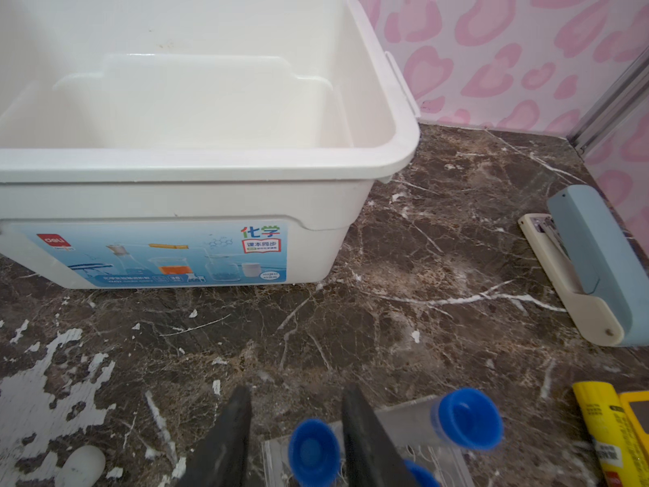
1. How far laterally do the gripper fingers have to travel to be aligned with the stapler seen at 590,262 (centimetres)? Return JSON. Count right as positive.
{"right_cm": 28.9}
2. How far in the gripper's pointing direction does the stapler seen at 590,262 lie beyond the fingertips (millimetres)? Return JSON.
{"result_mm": 163}
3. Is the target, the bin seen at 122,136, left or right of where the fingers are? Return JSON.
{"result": "left"}
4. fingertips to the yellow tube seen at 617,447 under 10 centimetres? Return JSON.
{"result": false}
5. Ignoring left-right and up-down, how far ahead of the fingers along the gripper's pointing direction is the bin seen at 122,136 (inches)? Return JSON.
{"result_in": 12.0}
